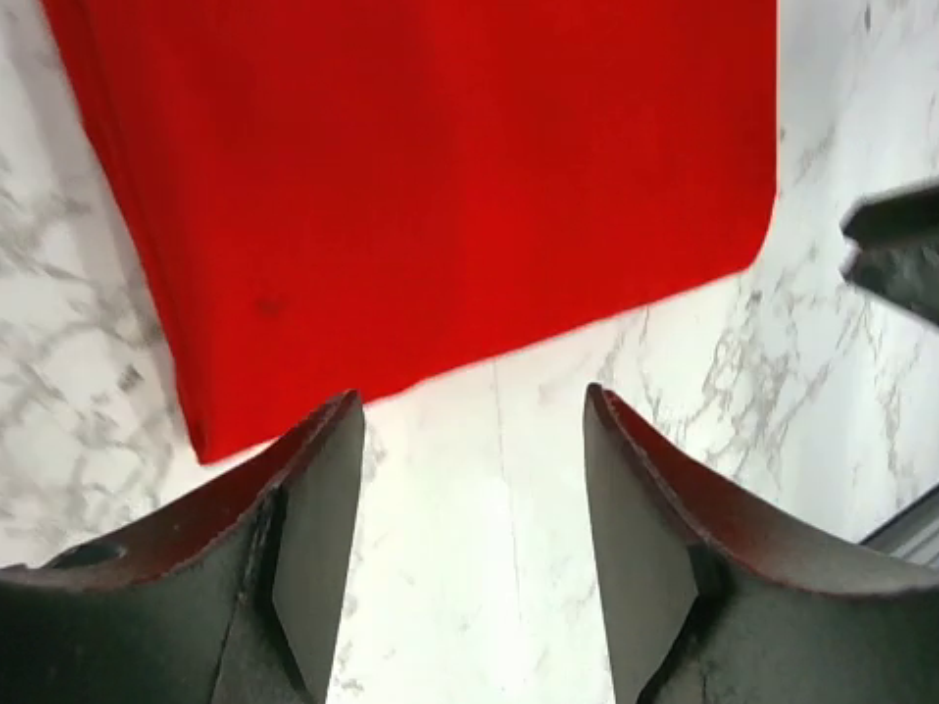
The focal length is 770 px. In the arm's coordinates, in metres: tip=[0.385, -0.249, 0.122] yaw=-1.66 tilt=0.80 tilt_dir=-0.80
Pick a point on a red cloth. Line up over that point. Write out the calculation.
Red cloth: at (430, 102)
Spot straight below the gripper: (287, 294)
Offset right in the picture ≈ 0.050 m
Offset up in the picture ≈ 0.053 m
Picture right, in the arm's axes = (cos(yaw), sin(yaw)) = (cos(-1.66), sin(-1.66)) = (-0.089, -0.996)
Picture up, in the arm's axes = (-sin(yaw), cos(yaw)) = (0.996, -0.089)
Move = offset right * picture right + offset up * picture up = 0.050 * (-0.089, -0.996) + 0.053 * (0.996, -0.089) = (0.048, -0.055) m
New position = tip + move = (0.385, -0.249) + (0.048, -0.055) = (0.433, -0.304) m
Length of the move = sqrt(0.048^2 + (-0.055)^2) = 0.073 m
Already lined up (within 0.02 m)? 0.073 >= 0.02, so no
